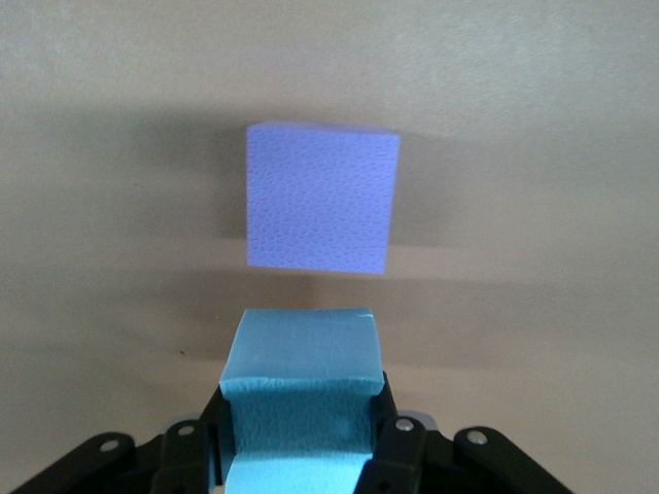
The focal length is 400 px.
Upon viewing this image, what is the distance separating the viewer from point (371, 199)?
0.161 m

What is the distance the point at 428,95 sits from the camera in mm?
203

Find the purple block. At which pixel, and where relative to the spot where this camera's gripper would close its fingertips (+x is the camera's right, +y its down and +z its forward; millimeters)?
(323, 197), offset (7, -81, -3)

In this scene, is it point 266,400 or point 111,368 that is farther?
point 111,368

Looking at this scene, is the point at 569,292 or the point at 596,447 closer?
the point at 569,292

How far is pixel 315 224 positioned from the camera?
0.165m

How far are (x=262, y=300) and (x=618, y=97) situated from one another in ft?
0.731

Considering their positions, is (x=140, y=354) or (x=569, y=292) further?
(x=140, y=354)

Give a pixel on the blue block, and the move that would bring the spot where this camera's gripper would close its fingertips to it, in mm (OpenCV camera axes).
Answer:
(302, 391), offset (1, -11, -29)

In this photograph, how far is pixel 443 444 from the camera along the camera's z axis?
0.375 feet

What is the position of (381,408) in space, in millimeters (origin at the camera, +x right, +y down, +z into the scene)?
(16, 52, 130)

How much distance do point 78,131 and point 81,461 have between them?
18.1cm

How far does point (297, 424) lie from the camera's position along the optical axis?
0.136m

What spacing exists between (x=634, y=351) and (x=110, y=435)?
0.291 meters

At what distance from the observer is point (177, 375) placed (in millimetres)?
271

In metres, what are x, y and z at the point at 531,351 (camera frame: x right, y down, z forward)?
(0.128, 0.066, 0.255)

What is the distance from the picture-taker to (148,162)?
220 mm

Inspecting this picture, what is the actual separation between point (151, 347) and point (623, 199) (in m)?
0.299

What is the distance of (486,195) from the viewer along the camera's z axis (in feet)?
0.722
